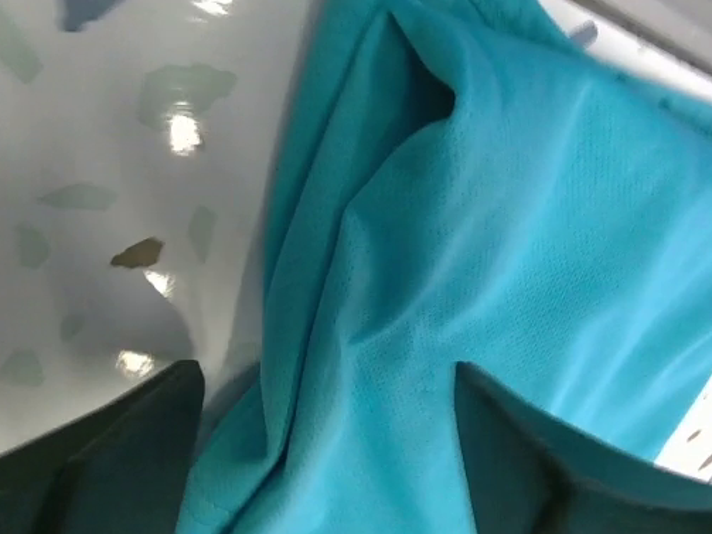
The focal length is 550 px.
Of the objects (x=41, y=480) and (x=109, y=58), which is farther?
(x=109, y=58)

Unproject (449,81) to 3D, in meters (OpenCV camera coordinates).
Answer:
(0.021, -0.041, 0.122)

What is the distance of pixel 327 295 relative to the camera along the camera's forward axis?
5.52 inches

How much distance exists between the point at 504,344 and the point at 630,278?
0.048 metres

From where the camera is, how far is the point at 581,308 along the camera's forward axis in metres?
0.175

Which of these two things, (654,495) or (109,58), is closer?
(654,495)

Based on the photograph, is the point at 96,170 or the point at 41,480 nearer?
the point at 41,480

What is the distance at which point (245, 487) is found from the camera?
153mm

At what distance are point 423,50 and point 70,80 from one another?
0.074m

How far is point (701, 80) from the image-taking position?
0.635ft

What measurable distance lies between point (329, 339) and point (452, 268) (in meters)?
0.037

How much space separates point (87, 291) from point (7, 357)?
0.080 ft

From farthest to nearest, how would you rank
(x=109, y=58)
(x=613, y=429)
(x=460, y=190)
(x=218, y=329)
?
(x=613, y=429)
(x=218, y=329)
(x=460, y=190)
(x=109, y=58)

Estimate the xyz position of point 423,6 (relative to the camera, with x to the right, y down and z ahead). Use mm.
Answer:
(15, -58, 123)

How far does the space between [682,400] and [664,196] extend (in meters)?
0.124

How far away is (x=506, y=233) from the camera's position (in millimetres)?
145

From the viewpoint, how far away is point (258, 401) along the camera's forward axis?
16.0 cm

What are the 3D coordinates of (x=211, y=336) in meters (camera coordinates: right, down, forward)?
(-0.040, 0.019, 0.151)

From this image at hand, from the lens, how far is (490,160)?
13.2 centimetres

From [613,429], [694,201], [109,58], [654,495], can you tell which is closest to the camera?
[654,495]

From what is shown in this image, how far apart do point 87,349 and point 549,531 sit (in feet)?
0.373

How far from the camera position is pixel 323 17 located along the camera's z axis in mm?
124

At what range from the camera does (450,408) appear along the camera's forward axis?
0.168m
